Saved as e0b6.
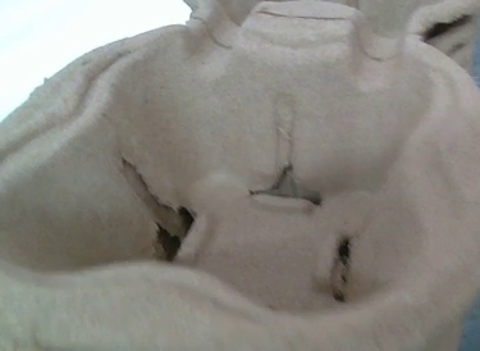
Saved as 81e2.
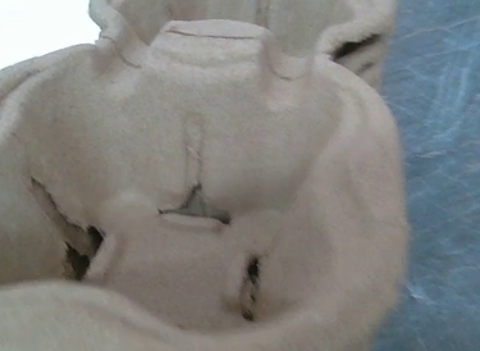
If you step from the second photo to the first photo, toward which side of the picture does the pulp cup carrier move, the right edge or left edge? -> right edge
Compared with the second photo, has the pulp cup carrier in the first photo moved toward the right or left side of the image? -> right
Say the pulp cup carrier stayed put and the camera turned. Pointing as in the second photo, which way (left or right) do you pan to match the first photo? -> left
